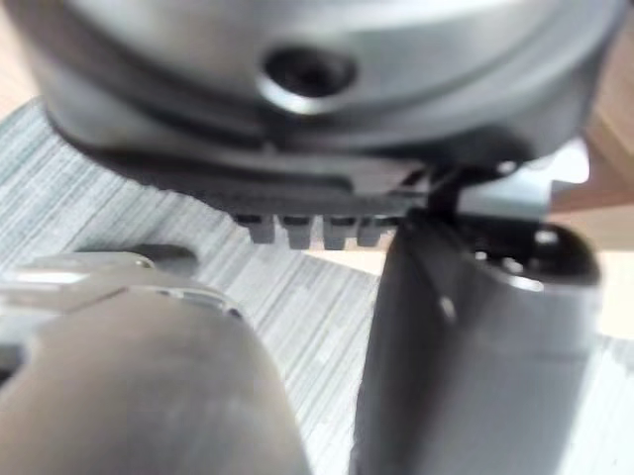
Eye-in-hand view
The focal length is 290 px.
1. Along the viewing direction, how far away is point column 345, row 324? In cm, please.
roughly 64.2 cm
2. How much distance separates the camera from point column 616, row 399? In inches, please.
roughly 34.6 in
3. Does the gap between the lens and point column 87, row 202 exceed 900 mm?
no
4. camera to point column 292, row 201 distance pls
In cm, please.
roughly 6.8 cm
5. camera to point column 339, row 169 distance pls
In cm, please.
roughly 5.5 cm
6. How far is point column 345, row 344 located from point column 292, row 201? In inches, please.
roughly 24.1 in
